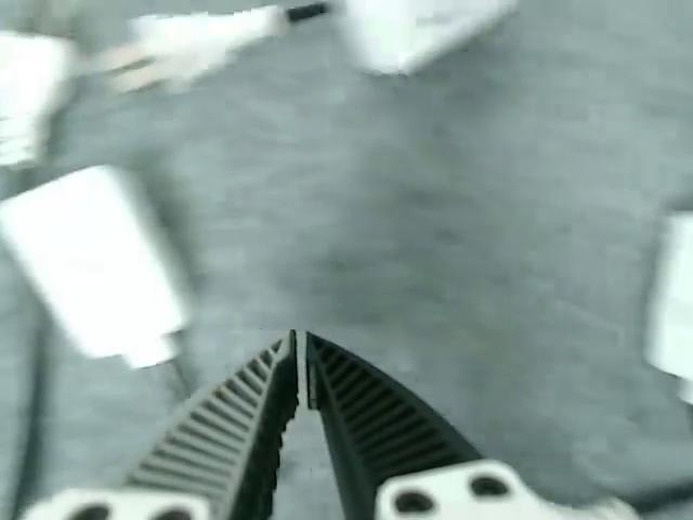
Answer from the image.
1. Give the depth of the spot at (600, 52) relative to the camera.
Approx. 166 millimeters.
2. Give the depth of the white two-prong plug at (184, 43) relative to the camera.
Approx. 142 millimeters.
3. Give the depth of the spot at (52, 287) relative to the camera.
Approx. 133 millimeters.
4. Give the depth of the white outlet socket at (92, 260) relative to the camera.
Approx. 133 millimeters.
